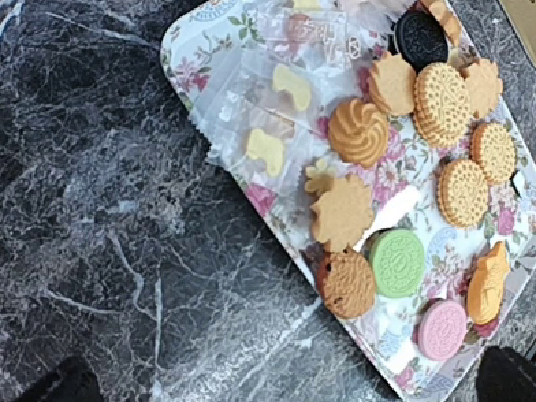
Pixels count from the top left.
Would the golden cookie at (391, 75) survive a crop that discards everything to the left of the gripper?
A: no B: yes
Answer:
B
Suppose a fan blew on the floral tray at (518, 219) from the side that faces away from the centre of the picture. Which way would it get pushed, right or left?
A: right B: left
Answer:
B
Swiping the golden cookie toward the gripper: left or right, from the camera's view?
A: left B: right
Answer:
A
